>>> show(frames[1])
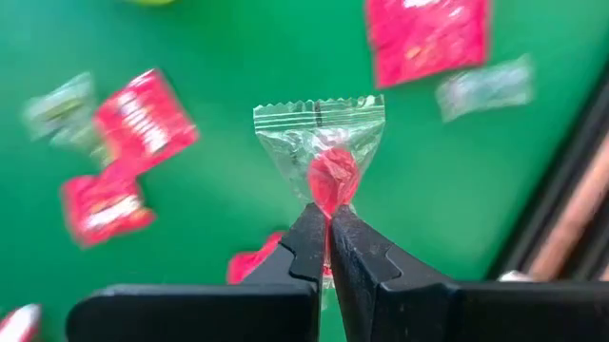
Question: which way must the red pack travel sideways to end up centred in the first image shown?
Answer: right

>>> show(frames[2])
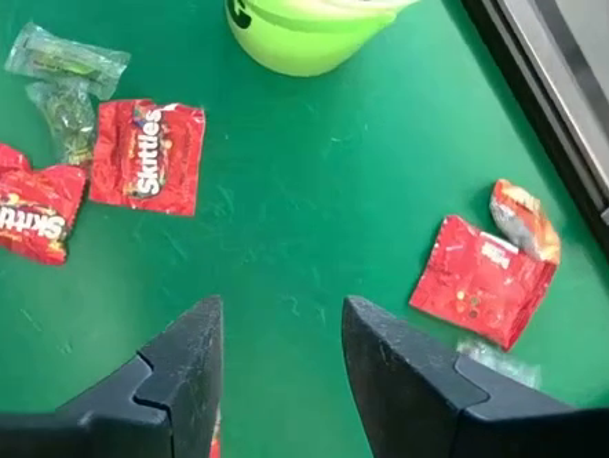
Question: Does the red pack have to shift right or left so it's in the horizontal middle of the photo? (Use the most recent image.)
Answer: right

